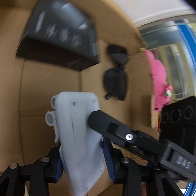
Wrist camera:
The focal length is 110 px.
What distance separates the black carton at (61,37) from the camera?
95 mm from the camera.
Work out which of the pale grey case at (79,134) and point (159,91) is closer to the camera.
Should be the pale grey case at (79,134).
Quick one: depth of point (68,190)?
Approximately 116 mm.
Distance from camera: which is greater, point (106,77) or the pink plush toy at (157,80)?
The pink plush toy at (157,80) is more distant.
